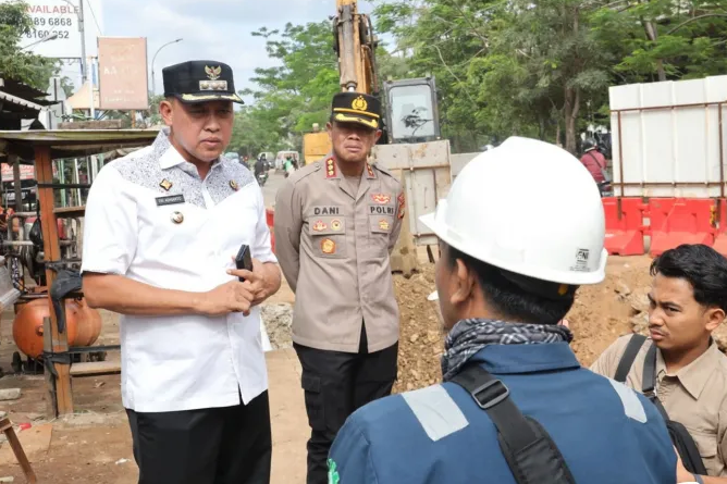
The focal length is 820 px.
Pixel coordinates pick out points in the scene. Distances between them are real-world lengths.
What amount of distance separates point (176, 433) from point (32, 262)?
20.7 ft

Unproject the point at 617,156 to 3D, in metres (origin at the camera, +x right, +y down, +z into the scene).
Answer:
(3.76, -1.27, 12.08)

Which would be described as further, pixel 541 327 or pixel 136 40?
pixel 136 40

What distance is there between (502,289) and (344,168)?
2.77m

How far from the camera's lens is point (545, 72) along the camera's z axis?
826 inches

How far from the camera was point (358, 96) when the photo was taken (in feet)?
13.6

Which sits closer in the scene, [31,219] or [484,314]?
[484,314]

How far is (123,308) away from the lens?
8.55ft

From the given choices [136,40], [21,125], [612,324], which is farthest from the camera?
[136,40]

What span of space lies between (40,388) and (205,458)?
5.12 metres

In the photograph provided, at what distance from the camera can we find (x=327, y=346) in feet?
12.6

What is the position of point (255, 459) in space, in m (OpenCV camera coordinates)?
(-0.39, 0.79, 2.97)

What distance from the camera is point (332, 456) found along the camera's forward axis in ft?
4.25

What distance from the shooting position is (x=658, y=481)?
1.38 metres

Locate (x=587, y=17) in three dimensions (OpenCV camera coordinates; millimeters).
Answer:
(5472, -5484, 20028)

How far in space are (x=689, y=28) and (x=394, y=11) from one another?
15698 millimetres

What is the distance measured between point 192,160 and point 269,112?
5870cm

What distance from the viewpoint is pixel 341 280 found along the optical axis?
3940 millimetres

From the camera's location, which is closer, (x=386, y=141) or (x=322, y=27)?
(x=386, y=141)

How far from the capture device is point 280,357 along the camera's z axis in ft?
25.8

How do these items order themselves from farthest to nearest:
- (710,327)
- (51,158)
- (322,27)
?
(322,27) → (51,158) → (710,327)

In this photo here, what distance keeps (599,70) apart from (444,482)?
20138 mm

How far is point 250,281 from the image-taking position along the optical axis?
109 inches
